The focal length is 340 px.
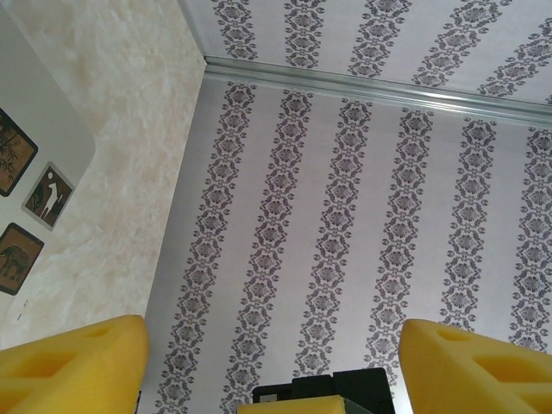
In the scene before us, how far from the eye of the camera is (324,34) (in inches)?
24.88

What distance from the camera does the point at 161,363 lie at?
70.2 cm

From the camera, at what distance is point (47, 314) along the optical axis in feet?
1.253

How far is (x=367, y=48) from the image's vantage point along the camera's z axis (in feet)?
2.126

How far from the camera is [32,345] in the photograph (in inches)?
2.82

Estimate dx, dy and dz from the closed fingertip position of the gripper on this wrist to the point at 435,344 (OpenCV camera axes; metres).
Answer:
(0.036, -0.004, -0.019)

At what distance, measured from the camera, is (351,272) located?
2.327 ft

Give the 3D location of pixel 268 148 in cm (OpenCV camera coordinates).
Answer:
(-0.4, -13.7, 76.3)

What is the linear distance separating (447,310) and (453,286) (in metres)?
0.051

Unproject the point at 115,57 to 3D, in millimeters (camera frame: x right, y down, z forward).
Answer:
(-193, -189, 417)

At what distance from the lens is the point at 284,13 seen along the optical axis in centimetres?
60.2

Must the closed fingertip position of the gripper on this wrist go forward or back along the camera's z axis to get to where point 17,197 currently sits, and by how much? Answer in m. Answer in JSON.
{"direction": "forward", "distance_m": 0.119}

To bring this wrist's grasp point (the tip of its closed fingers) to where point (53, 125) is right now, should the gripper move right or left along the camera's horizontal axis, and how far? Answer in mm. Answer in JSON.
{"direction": "left", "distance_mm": 150}

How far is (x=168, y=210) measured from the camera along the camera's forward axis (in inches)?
26.56

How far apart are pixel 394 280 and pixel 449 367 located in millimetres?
679

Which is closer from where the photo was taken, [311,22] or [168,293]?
[311,22]

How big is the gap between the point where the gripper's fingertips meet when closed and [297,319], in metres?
0.639

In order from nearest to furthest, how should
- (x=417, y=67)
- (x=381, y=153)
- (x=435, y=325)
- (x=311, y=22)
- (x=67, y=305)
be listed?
(x=435, y=325) < (x=67, y=305) < (x=311, y=22) < (x=417, y=67) < (x=381, y=153)

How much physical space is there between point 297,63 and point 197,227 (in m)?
0.420

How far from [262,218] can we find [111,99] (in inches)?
15.60

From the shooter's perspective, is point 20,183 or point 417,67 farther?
point 417,67

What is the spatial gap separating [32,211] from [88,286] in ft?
0.852

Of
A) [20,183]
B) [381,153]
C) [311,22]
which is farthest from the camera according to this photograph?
[381,153]

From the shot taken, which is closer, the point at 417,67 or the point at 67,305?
the point at 67,305

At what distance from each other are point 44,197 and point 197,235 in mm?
512

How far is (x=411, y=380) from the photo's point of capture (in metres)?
0.087

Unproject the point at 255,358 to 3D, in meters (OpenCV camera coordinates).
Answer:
(-0.030, 0.305, 0.694)
